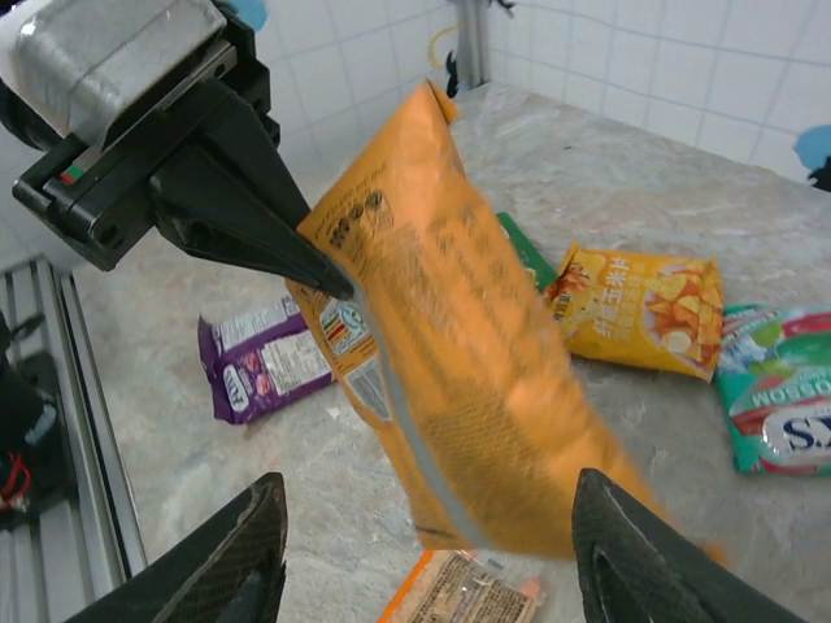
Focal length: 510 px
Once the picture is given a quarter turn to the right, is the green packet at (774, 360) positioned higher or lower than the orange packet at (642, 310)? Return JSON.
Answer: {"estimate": "lower"}
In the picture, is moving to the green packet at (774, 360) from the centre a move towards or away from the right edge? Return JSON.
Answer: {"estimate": "towards"}
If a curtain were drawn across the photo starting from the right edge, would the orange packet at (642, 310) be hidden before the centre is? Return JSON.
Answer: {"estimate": "yes"}
